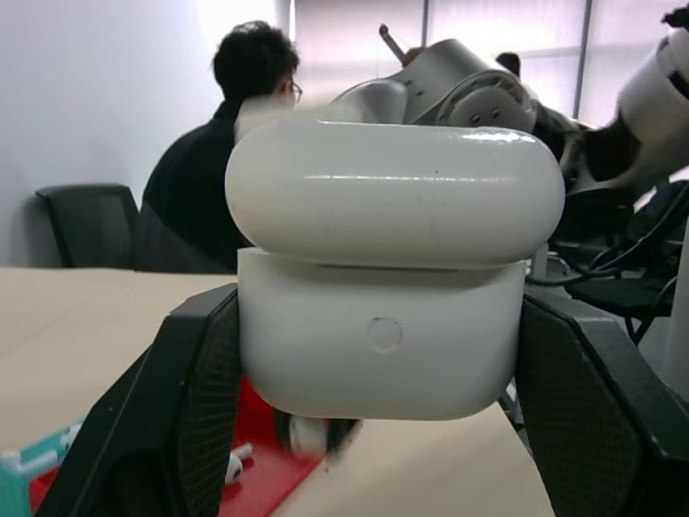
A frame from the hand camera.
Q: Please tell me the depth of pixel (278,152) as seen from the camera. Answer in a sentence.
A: From the lens, pixel (278,152) is about 8.1cm away.
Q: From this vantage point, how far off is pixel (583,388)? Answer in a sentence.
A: The camera sees pixel (583,388) at a depth of 6.8cm.
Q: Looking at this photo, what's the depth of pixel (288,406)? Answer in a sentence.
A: The distance between the lens and pixel (288,406) is 8.9cm.
